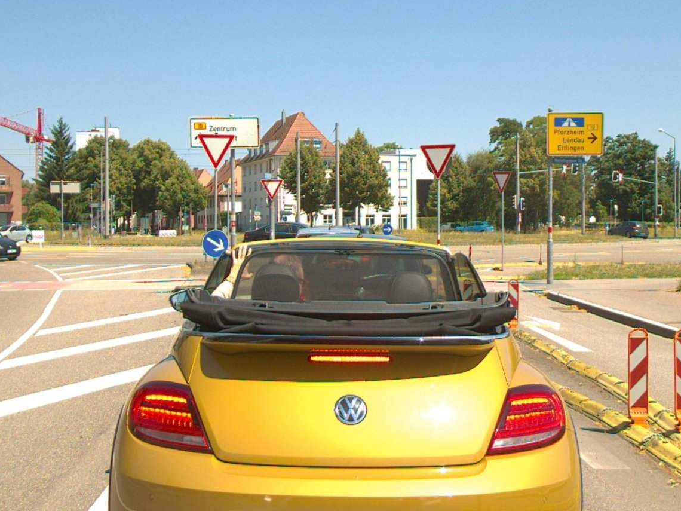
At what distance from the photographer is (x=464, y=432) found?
10.6ft

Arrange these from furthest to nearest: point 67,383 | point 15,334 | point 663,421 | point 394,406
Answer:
1. point 15,334
2. point 67,383
3. point 663,421
4. point 394,406

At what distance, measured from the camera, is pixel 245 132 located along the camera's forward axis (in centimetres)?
2547

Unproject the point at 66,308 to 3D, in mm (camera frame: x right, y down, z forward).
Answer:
(-5308, 975, 18763)

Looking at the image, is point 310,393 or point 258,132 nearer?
point 310,393

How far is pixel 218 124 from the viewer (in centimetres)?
2533

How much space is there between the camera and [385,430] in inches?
129

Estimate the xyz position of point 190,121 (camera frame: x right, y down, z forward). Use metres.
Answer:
(-3.95, -3.36, 25.29)

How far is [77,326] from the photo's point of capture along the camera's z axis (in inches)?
601

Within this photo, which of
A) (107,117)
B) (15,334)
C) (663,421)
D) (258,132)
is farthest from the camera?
(107,117)

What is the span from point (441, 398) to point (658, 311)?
1399 centimetres

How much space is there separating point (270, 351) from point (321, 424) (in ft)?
1.10

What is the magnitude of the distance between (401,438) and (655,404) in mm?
4837

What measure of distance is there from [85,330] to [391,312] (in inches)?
460

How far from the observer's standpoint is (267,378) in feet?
11.2

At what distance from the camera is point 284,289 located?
15.2 feet

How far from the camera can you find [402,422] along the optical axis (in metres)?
3.26

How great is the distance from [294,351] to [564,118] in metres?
23.3

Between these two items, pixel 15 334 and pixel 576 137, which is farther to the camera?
pixel 576 137

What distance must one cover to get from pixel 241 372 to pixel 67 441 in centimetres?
388

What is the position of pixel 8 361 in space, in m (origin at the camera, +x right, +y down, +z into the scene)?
(-3.91, 1.18, 11.43)

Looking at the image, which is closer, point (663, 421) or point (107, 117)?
point (663, 421)

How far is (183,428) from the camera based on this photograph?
344cm
